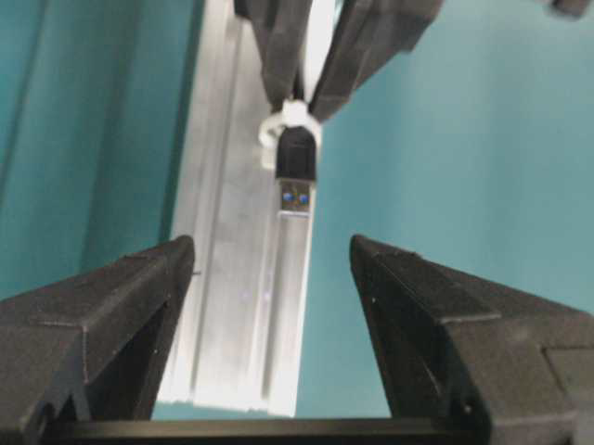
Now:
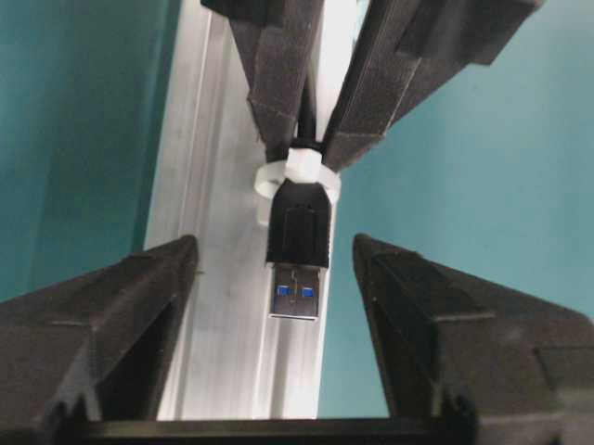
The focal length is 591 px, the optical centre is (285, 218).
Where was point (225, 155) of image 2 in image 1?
[238, 117]
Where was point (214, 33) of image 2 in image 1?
[230, 31]
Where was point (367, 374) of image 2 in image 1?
[343, 281]
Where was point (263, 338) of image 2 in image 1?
[265, 249]
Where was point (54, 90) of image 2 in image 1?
[108, 73]
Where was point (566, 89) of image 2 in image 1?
[497, 71]
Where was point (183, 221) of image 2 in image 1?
[207, 164]
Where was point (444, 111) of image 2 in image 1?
[402, 88]
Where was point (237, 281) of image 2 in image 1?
[246, 208]
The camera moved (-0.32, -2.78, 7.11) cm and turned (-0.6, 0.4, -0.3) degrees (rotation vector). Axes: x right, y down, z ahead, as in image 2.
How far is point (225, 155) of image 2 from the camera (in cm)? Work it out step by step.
Match in image 1: (238, 117)
Lens distortion: small
Corrected for the turn = (238, 117) rotated by (0.6, -0.4, 0.3) degrees = (234, 110)
Parallax in y = 110 − 155 = -45 px
Pixels from centre = 110 − 218 = -108 px
Depth = (focal length × move down − pixels from centre × move ahead) / parallax = (591 × (-2.78) − (-108) × 7.11) / (-45) = (-1642.98 − (-767.88)) / (-45) = -875.1 / (-45) = 19.4 cm
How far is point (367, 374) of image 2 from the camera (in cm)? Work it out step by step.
Match in image 1: (343, 281)
Lens distortion: small
Corrected for the turn = (343, 281) rotated by (0.6, -0.4, 0.3) degrees = (338, 275)
Parallax in y = 275 − 374 = -99 px
Pixels from centre = 275 − 218 = 57 px
Depth = (focal length × move down − pixels from centre × move ahead) / parallax = (591 × (-2.78) − 57 × 7.11) / (-99) = (-1642.98 − 405.27) / (-99) = -2048.25 / (-99) = 20.7 cm
